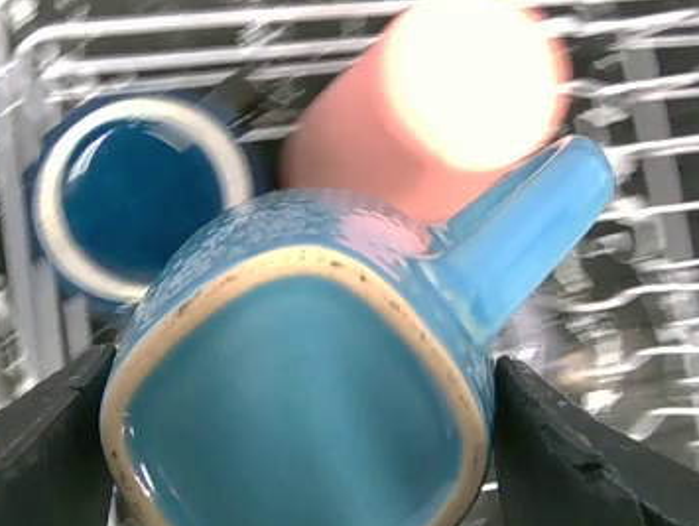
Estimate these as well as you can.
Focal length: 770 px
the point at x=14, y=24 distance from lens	15 inches
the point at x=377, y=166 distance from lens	11 inches
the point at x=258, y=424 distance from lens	4 inches
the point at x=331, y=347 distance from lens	4 inches
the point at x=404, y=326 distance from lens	4 inches
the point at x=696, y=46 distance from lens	18 inches
